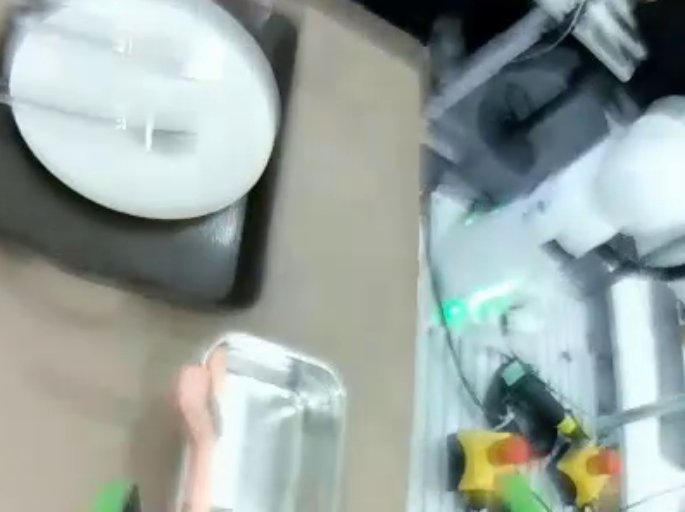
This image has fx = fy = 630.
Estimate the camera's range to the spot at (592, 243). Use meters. 0.792 meters.
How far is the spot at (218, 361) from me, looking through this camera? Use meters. 0.456 meters.
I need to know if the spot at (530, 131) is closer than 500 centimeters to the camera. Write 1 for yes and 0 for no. 1
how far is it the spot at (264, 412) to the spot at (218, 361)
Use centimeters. 8.1 centimeters.
